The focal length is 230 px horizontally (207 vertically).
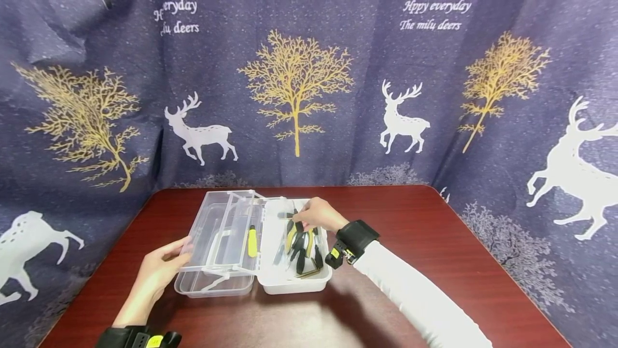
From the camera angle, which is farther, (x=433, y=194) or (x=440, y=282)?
(x=433, y=194)

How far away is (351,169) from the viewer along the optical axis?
80.2cm

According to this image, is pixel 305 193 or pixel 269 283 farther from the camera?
pixel 305 193

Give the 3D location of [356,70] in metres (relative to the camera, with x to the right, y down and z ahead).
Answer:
(0.118, -0.299, 0.584)

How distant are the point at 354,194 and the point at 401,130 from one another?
0.308 meters

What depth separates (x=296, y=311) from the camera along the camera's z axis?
47.5 centimetres

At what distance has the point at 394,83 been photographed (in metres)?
0.636

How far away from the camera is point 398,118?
70.0 centimetres

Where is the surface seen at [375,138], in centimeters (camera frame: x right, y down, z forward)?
(21.3, -13.0, 73.7)

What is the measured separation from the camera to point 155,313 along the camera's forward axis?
1.486 ft

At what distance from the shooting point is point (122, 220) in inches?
24.25

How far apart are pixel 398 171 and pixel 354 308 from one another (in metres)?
0.525

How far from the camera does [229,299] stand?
1.602 feet

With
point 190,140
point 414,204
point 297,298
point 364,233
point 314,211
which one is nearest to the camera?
point 364,233

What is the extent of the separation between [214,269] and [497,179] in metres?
0.735

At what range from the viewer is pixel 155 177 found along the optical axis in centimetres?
74.3

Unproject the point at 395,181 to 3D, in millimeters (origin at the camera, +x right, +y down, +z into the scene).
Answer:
(319, 29, 850)

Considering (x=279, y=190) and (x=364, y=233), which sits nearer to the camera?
(x=364, y=233)

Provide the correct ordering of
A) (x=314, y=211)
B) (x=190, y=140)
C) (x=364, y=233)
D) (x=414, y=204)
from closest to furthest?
(x=364, y=233) → (x=314, y=211) → (x=190, y=140) → (x=414, y=204)

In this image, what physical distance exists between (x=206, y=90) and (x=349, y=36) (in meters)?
0.384

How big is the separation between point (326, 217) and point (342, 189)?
43.5cm

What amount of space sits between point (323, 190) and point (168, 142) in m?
0.527

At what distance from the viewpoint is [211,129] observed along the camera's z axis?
65.7 centimetres
